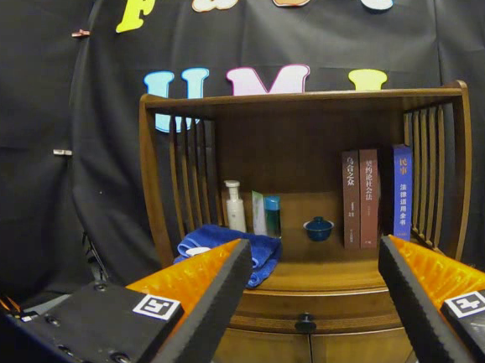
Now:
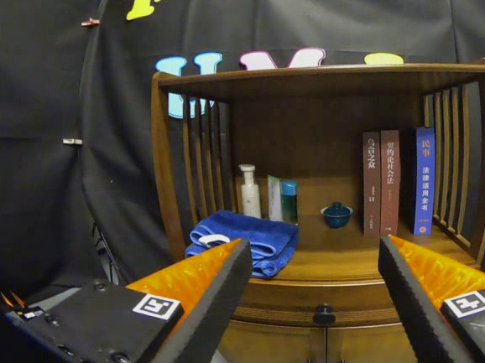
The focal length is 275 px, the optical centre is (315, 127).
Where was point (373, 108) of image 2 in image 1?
[354, 126]
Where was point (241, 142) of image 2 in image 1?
[226, 159]
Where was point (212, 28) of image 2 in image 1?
[200, 43]
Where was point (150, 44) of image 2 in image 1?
[139, 58]
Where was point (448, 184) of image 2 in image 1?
[426, 199]
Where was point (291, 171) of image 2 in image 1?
[274, 187]
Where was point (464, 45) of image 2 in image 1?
[447, 60]
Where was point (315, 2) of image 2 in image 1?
[300, 18]
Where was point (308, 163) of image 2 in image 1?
[290, 180]
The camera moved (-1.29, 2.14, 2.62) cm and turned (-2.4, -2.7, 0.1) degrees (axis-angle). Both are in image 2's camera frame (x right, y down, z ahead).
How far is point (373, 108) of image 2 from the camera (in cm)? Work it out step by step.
Match in image 1: (354, 126)
Lens distortion: small
With the camera's turn undone = (354, 126) rotated by (2.4, 2.7, -0.1) degrees = (367, 114)
Shift in x = 367 - 373 = -6 px, too small to triangulate
Depth ≈ 72.7 cm
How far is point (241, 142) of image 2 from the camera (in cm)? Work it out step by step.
Match in image 1: (226, 159)
Lens distortion: too large to triangulate
Depth ≈ 74.4 cm
